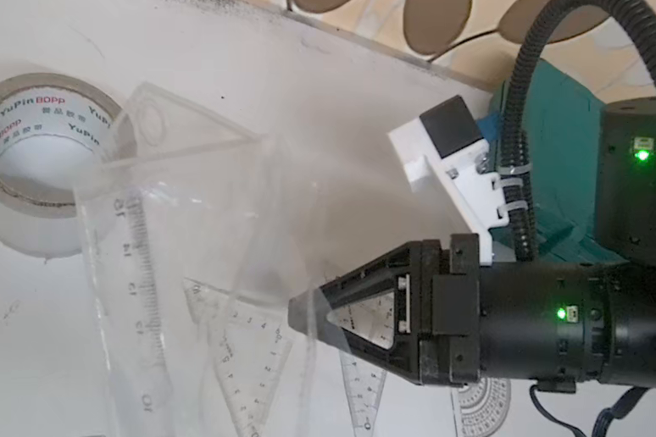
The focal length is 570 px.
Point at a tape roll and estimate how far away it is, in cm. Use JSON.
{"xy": [41, 122], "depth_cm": 37.1}
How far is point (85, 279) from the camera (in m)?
0.354
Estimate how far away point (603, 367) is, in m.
0.256
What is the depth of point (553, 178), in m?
0.475
